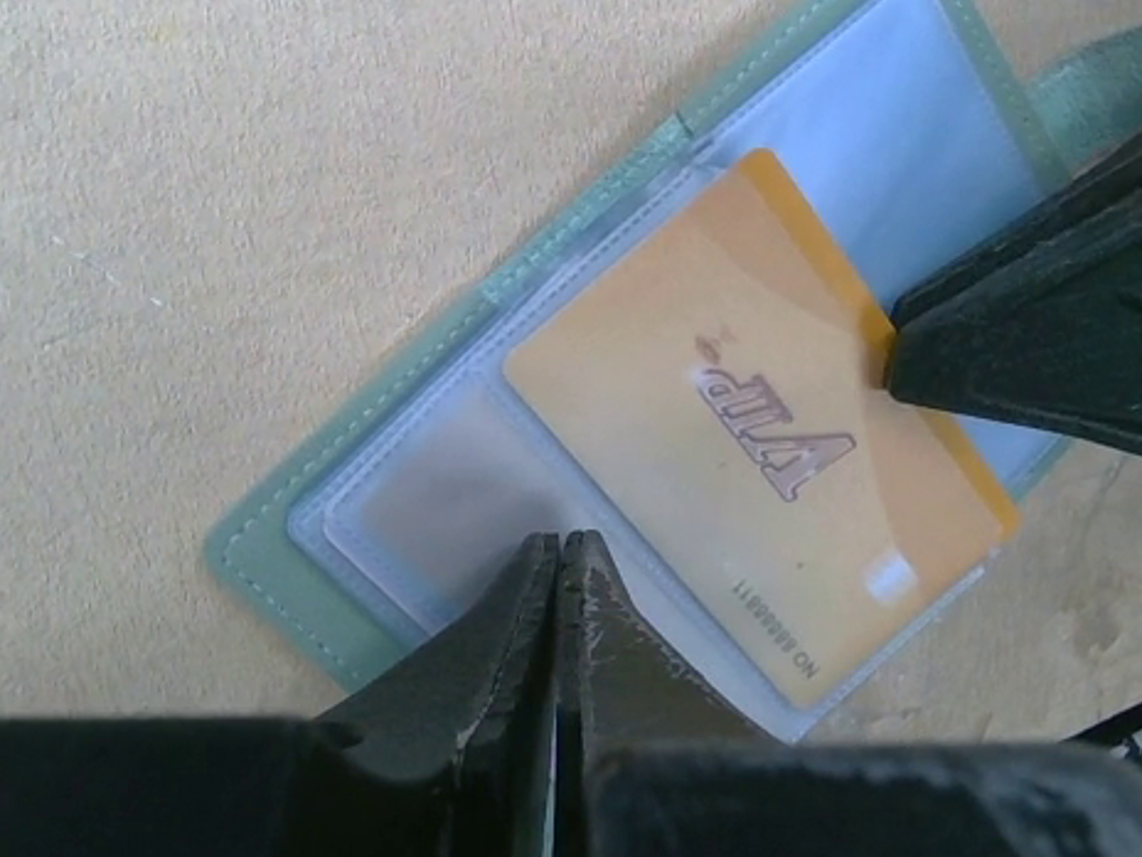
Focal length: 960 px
Side to side, the width of the pale VIP card is about 0.053m.
The camera sees the pale VIP card at a depth of 0.153m.
